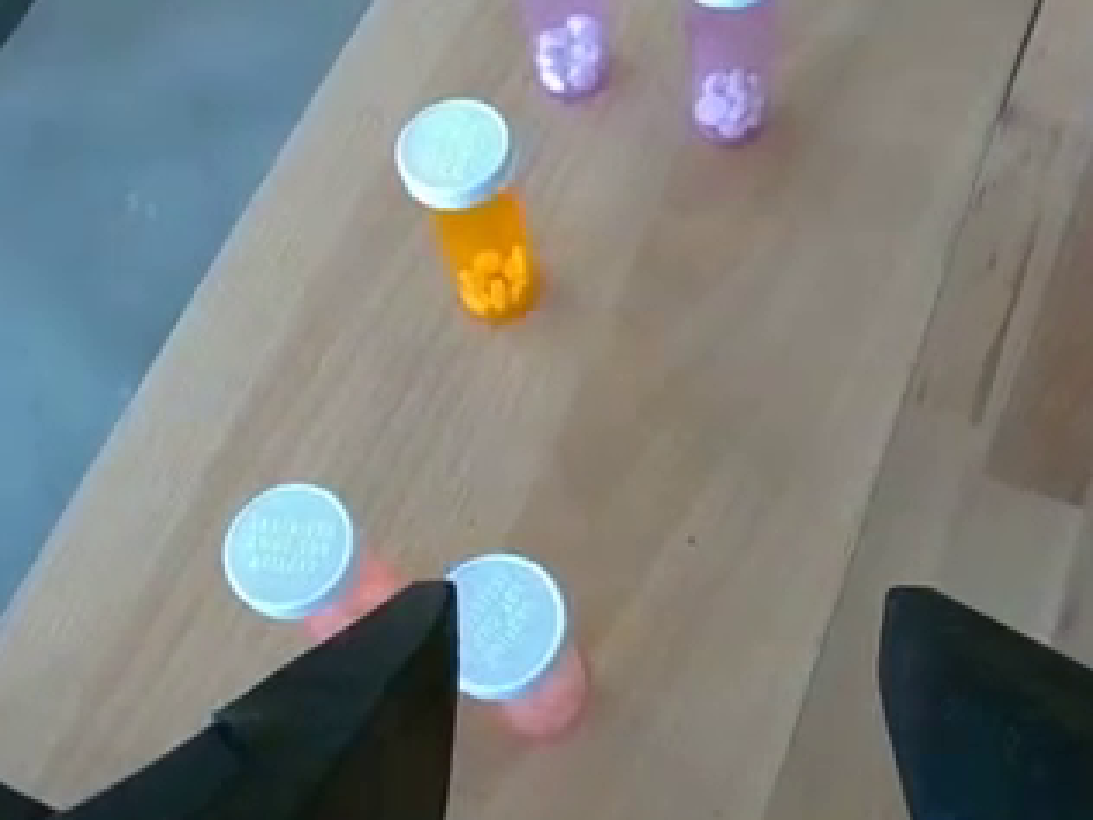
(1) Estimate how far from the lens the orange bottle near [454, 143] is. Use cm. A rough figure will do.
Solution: 25 cm
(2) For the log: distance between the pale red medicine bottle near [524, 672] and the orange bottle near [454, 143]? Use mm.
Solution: 121 mm
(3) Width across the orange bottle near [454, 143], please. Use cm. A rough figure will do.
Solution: 2 cm
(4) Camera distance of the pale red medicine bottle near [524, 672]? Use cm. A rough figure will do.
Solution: 20 cm
